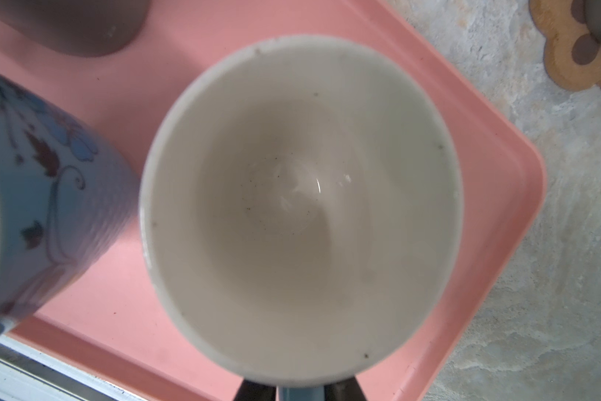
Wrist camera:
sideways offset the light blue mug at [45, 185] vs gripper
left 6.6 centimetres
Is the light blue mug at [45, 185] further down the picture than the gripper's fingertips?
no
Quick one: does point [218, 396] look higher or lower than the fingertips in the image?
lower
